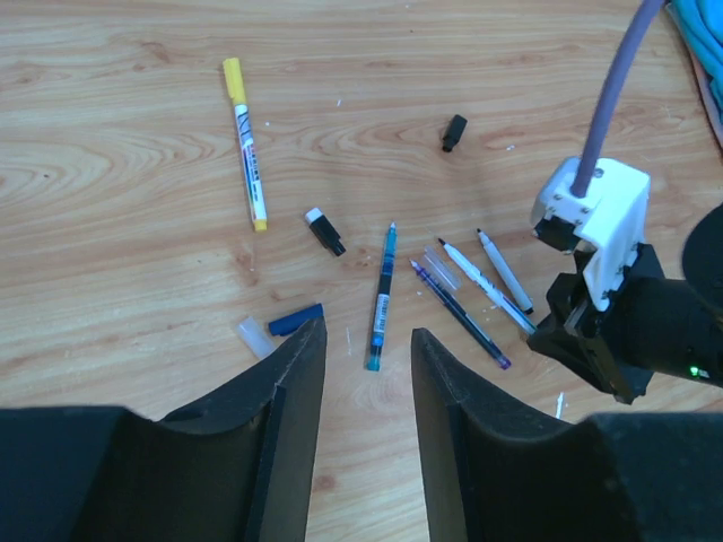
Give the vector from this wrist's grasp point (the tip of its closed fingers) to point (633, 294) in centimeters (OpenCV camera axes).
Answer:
(15.6, -0.7, 10.8)

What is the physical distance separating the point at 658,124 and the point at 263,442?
0.553 m

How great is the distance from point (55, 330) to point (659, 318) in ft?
1.227

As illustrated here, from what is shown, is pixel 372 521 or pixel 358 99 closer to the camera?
pixel 372 521

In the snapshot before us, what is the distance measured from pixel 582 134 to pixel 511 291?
0.189 meters

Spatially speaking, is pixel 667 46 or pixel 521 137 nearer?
pixel 521 137

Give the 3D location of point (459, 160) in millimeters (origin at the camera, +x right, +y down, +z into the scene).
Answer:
(82, -103, 396)

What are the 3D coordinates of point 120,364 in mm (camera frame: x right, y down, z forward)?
(-169, 61, 298)

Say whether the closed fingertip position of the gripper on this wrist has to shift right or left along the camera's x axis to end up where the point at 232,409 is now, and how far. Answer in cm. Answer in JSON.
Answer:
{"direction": "left", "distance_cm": 2.3}

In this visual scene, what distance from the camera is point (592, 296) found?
24.6 cm

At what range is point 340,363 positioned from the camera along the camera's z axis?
1.112 ft

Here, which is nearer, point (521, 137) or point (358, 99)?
point (358, 99)

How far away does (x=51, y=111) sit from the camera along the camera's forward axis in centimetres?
31.2

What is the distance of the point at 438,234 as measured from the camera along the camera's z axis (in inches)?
14.92

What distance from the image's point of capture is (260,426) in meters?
0.069

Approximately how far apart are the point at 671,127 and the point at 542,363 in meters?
0.312

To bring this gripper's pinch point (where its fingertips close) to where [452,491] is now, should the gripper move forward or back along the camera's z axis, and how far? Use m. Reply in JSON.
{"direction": "back", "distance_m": 0.079}

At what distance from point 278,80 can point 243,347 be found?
0.714 ft

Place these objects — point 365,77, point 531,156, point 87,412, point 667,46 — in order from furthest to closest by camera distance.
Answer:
1. point 667,46
2. point 531,156
3. point 365,77
4. point 87,412

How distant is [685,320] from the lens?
0.233m

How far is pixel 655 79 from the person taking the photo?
1.579ft

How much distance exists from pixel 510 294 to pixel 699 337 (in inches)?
6.66

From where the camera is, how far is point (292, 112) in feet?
1.186

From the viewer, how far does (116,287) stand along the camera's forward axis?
306 millimetres

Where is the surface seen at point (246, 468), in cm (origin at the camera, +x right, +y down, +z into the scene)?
(-1.7, 2.7, 6.1)

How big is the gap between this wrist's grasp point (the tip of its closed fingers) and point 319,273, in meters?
0.201

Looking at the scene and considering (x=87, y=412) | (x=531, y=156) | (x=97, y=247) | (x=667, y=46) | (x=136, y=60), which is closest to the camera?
(x=87, y=412)
